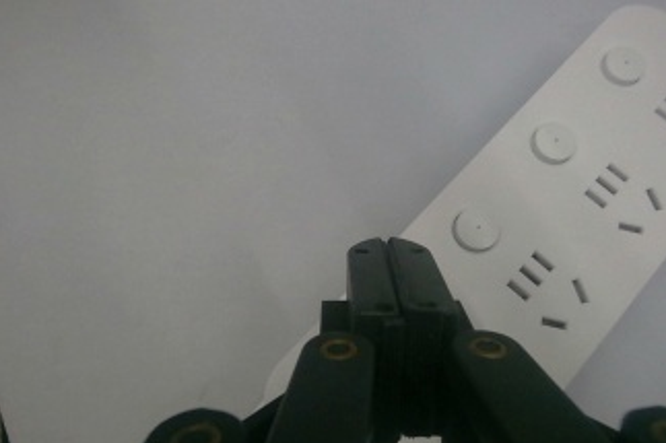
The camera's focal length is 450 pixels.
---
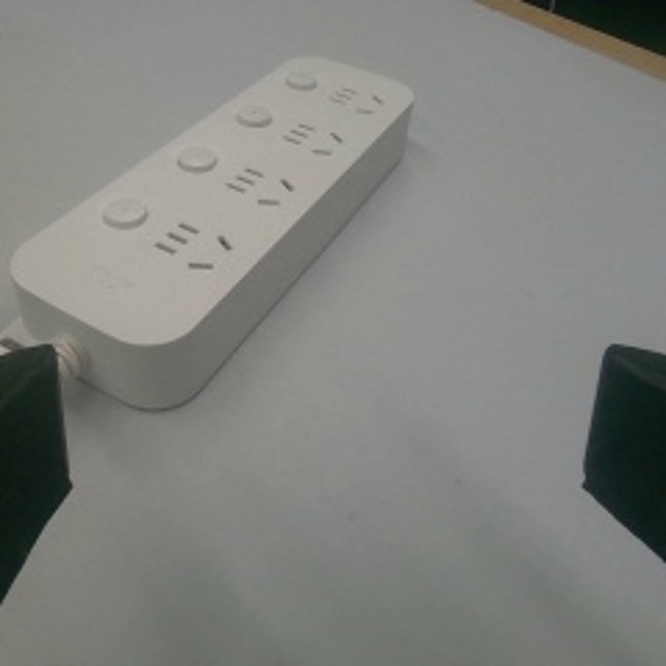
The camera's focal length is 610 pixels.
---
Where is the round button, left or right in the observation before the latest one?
right
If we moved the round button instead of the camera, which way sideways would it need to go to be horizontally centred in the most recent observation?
right
